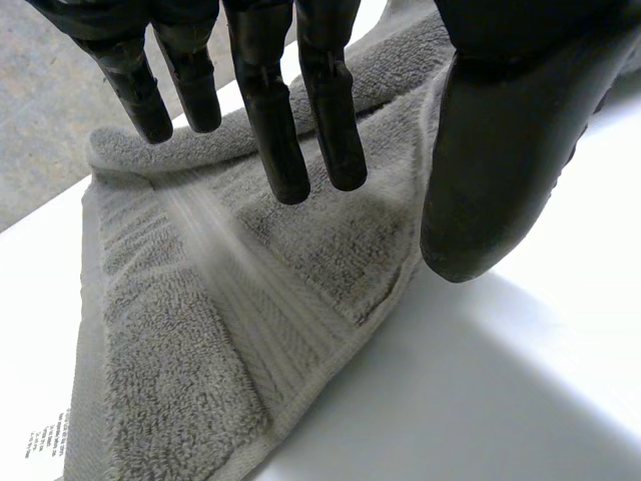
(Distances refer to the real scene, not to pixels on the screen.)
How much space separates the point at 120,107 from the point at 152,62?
8.7 cm

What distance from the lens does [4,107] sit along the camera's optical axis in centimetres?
55.4

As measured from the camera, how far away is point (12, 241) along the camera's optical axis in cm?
50.3

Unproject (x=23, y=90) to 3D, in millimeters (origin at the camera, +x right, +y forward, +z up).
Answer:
(-426, 557, 219)

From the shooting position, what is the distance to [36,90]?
563 millimetres

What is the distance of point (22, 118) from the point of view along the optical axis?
56.7cm

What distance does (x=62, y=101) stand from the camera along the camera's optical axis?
0.58m

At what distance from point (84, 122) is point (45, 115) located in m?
0.05

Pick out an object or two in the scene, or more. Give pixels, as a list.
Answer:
- towel (251,291)
- small white label (40,441)

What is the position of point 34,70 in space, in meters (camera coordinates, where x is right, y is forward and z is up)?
(-0.408, 0.554, 0.246)

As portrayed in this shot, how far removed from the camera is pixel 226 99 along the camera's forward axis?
0.59 metres

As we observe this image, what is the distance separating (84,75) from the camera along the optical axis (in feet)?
1.91

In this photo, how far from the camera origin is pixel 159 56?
0.62m
